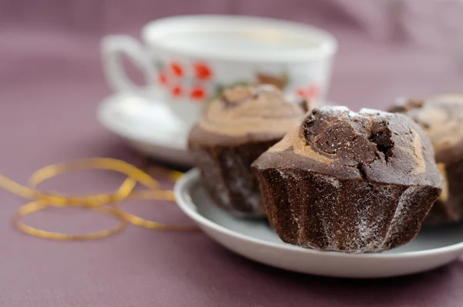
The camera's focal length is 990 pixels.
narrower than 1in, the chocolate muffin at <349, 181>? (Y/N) N.
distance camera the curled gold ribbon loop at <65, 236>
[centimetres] 39.1cm.
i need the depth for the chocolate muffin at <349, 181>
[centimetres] 33.8cm.
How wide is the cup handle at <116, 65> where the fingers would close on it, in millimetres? 24mm.
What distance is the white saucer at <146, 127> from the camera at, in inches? 18.9in.
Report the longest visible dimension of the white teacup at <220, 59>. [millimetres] 112mm.
